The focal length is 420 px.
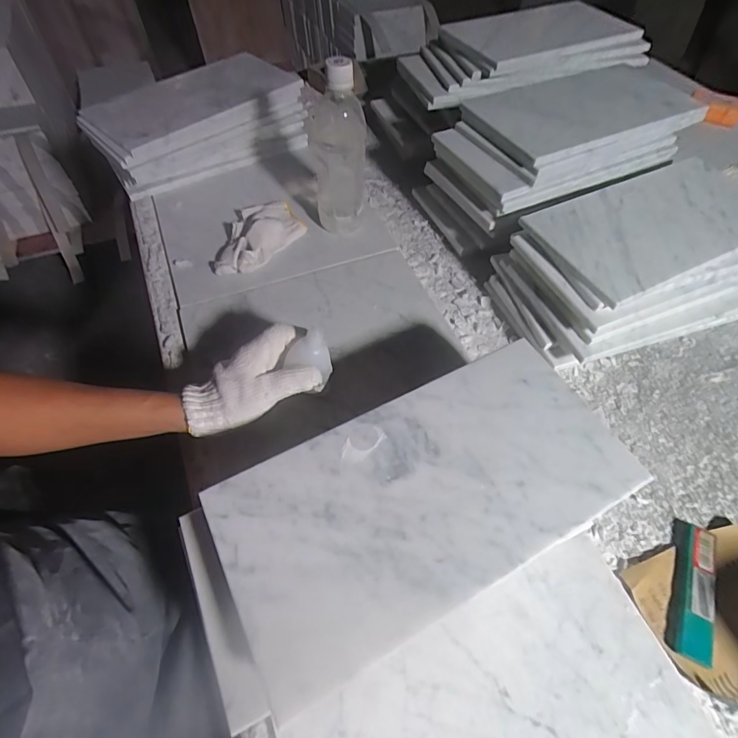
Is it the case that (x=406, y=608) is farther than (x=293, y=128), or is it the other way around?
(x=293, y=128)

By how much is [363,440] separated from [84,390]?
255 millimetres

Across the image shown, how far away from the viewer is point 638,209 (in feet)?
1.654

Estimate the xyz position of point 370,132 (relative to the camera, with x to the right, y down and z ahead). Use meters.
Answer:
(0.003, -0.437, 0.781)

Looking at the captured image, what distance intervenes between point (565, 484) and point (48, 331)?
74.89 inches

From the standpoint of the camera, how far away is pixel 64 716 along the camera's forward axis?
289 mm

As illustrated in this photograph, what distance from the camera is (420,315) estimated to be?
1.751ft

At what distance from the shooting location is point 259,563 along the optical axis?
280 mm

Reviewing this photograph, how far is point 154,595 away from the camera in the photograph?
1.456 ft

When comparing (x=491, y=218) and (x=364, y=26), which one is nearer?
(x=491, y=218)

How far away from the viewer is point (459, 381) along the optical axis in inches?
14.25

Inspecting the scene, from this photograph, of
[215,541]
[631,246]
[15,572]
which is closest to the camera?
[215,541]

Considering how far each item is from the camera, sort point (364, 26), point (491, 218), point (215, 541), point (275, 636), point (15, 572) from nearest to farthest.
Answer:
point (275, 636) → point (215, 541) → point (15, 572) → point (491, 218) → point (364, 26)

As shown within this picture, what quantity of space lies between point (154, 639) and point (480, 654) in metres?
0.305

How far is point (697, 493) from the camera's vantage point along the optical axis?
0.428m

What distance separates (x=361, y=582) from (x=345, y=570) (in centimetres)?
1.2

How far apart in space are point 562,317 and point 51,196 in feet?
5.632

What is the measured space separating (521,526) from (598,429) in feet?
0.360

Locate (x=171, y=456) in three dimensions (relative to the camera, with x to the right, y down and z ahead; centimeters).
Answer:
(-30.9, 13.7, 66.2)

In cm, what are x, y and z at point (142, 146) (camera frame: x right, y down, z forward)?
(-31.8, -31.3, 59.3)

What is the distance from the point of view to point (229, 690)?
28.1 centimetres

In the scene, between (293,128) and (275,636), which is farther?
(293,128)

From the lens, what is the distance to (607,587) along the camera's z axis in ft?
1.201
